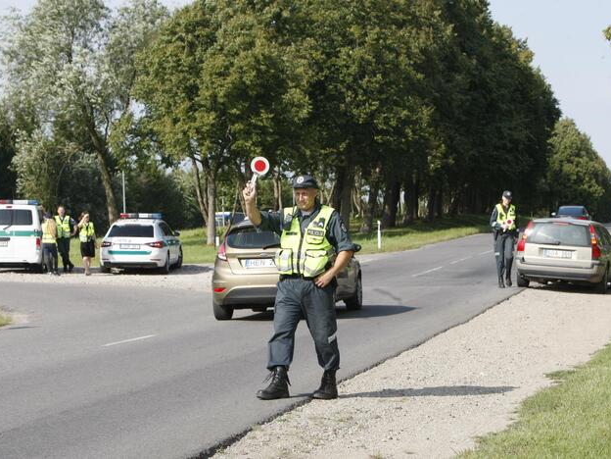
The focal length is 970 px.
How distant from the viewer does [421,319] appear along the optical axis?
15.4 meters

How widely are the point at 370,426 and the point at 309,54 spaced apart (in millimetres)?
41223

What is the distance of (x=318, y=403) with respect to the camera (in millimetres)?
8307

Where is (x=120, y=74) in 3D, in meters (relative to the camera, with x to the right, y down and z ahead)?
(-9.97, -8.38, 52.31)

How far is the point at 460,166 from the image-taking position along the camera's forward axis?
60663mm

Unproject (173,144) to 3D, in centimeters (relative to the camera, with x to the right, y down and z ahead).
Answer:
(-576, -370, 4240)

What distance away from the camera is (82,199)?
261 feet

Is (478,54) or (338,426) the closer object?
(338,426)

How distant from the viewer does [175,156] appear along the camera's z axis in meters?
43.7

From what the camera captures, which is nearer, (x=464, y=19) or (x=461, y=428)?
(x=461, y=428)

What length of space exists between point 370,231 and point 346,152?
276 inches

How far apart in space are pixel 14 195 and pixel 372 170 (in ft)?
95.7

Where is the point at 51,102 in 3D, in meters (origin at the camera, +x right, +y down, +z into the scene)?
(-13.56, -6.77, 51.64)

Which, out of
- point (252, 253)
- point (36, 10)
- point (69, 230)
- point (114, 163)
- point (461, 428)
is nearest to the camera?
point (461, 428)

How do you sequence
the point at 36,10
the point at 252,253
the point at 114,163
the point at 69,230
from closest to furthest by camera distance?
the point at 252,253, the point at 69,230, the point at 36,10, the point at 114,163

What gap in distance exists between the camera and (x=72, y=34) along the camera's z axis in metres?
53.3

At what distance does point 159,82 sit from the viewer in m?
44.1

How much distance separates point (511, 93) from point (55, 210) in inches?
1229

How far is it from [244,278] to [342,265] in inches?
277

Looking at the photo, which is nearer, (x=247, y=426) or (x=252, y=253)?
(x=247, y=426)

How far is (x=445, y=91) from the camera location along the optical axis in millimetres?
55202

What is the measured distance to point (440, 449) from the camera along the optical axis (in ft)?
21.3

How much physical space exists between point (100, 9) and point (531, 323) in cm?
4353
